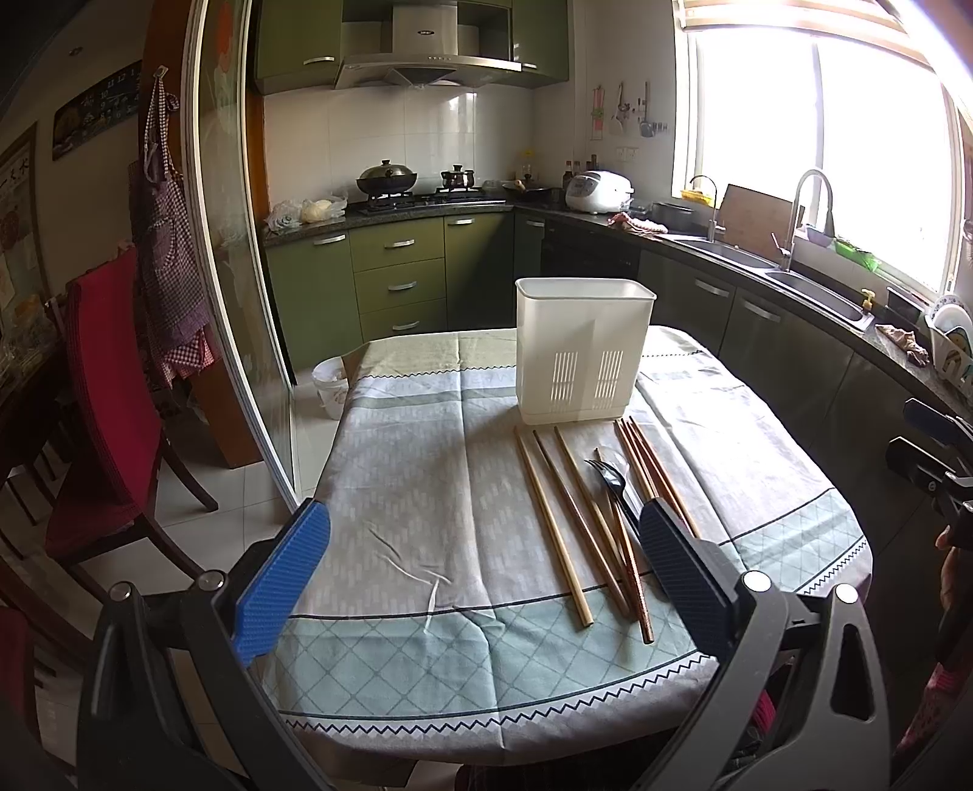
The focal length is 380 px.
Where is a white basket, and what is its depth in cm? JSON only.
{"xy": [579, 328], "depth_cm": 36.5}
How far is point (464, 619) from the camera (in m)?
0.247
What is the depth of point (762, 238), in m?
1.096
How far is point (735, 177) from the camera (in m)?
1.217
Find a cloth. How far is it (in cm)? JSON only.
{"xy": [433, 638], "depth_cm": 23.3}
